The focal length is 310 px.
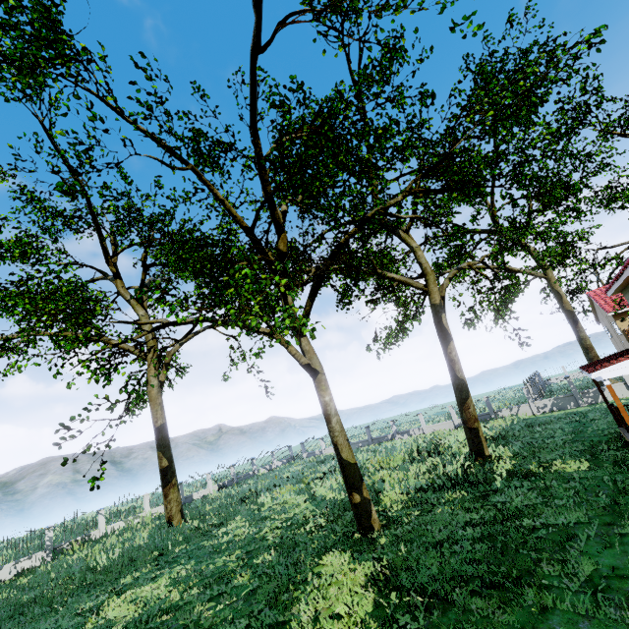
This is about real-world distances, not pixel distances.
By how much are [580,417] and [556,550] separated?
1745cm

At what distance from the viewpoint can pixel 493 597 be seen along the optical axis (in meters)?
6.17

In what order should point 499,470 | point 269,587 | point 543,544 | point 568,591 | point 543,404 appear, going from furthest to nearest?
1. point 543,404
2. point 499,470
3. point 269,587
4. point 543,544
5. point 568,591

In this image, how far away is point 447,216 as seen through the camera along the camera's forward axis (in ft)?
47.6

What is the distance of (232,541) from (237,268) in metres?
13.8

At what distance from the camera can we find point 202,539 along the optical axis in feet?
53.6

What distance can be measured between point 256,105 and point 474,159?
13.6 meters

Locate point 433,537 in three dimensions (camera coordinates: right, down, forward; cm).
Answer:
(351, 654, 923)

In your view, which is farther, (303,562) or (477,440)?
(477,440)

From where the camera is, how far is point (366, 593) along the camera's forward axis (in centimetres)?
702

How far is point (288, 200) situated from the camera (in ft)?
56.9

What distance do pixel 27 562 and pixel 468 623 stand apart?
2827 centimetres

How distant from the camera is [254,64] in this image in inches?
430

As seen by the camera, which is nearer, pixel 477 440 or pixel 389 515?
pixel 389 515

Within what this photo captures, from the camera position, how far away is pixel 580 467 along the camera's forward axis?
11.6 metres

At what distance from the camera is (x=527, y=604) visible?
18.8ft

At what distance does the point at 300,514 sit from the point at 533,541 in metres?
11.2

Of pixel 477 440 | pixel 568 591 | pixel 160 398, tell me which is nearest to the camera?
pixel 568 591

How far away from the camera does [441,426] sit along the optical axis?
30609 mm

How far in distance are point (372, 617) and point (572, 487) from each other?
780 cm

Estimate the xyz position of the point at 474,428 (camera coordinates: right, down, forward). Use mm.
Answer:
(8260, 5922, 16266)

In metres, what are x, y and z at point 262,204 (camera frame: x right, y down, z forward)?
(-2.20, -4.67, 13.41)

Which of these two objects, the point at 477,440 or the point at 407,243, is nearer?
the point at 477,440
